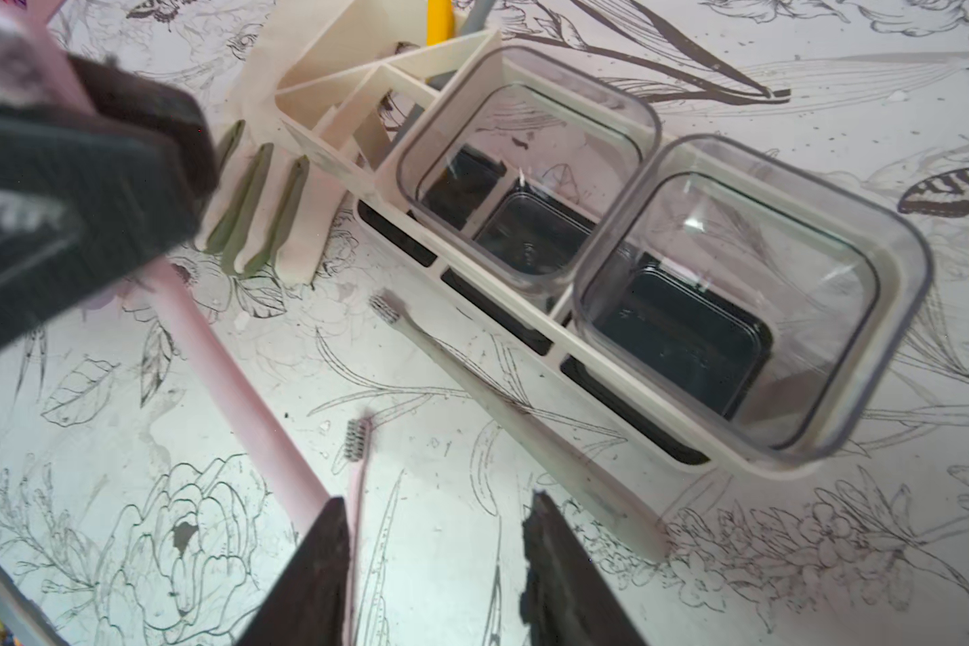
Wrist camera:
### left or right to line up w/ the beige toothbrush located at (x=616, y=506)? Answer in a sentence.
That's right.

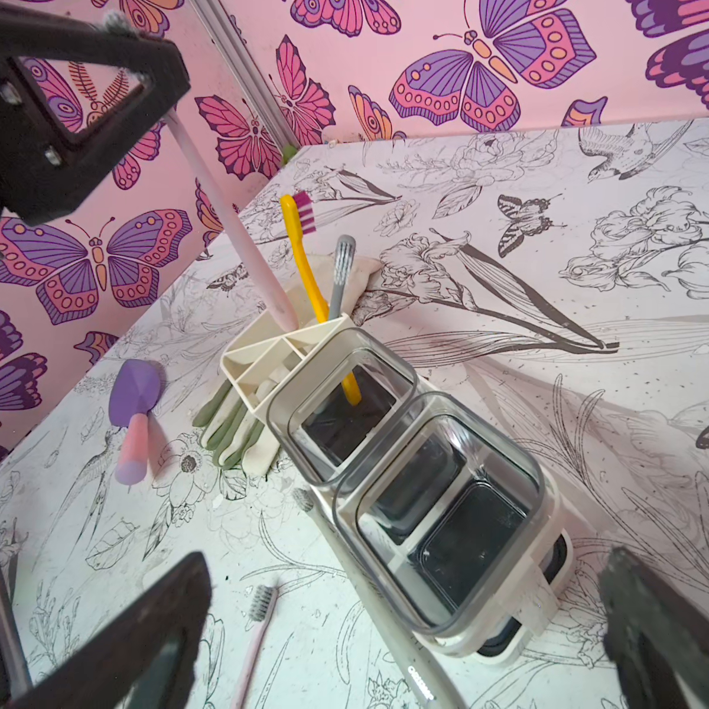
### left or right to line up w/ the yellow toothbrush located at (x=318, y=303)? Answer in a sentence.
That's left.

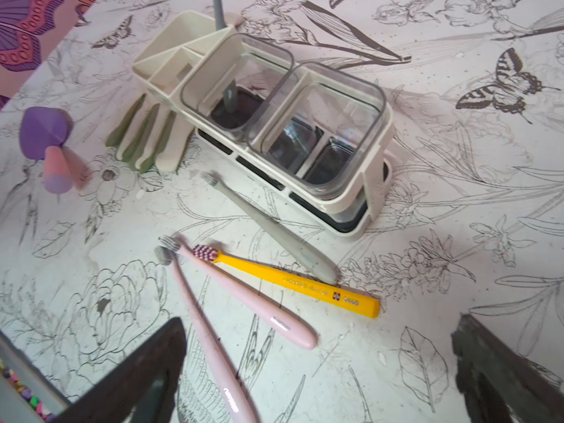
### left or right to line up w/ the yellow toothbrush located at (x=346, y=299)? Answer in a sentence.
That's right.

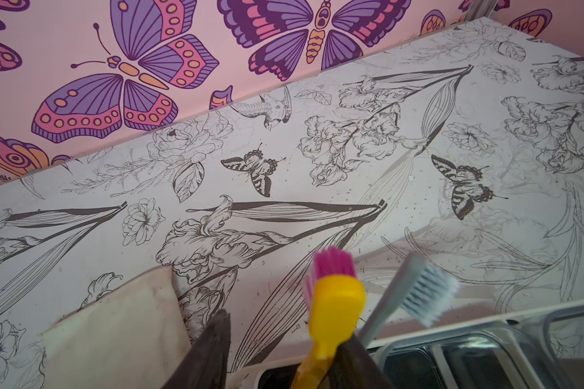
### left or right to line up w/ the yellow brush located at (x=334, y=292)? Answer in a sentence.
That's right.

